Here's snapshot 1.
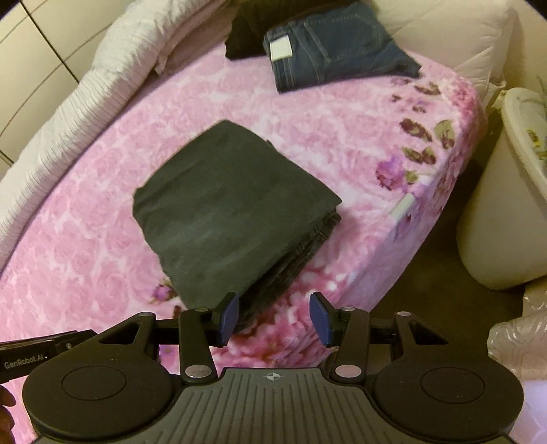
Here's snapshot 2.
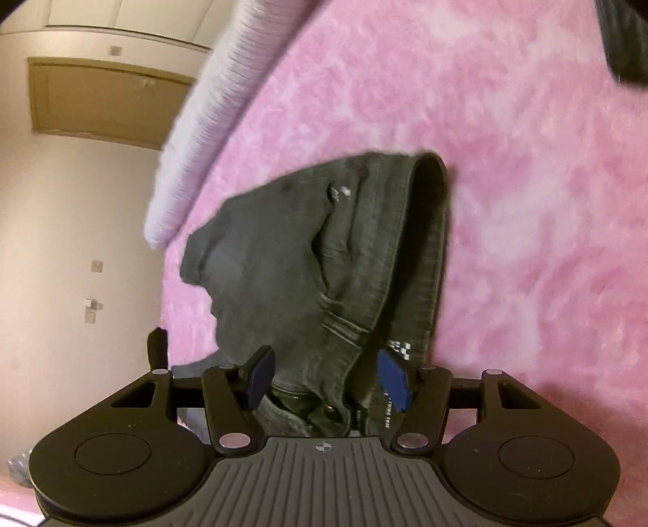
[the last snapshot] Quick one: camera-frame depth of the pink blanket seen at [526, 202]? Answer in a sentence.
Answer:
In camera coordinates, the pink blanket seen at [526, 202] has a depth of 5.8 inches.
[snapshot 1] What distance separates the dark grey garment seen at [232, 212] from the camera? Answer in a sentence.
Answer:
By my estimate, the dark grey garment seen at [232, 212] is 12.6 inches from the camera.
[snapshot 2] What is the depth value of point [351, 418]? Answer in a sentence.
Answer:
The scene depth at point [351, 418] is 7.6 inches.
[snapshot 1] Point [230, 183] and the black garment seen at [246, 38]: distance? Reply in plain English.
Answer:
Straight-line distance, point [230, 183] to the black garment seen at [246, 38]: 21.9 inches.
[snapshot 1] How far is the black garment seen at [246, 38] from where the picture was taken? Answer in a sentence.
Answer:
The scene depth at the black garment seen at [246, 38] is 22.2 inches.
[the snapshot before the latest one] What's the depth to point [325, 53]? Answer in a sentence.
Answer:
In camera coordinates, point [325, 53] has a depth of 17.6 inches.
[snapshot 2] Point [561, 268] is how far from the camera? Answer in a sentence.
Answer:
The distance from the camera to point [561, 268] is 5.1 inches.
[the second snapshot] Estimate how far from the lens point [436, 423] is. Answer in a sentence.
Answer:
The depth of point [436, 423] is 2.5 inches.
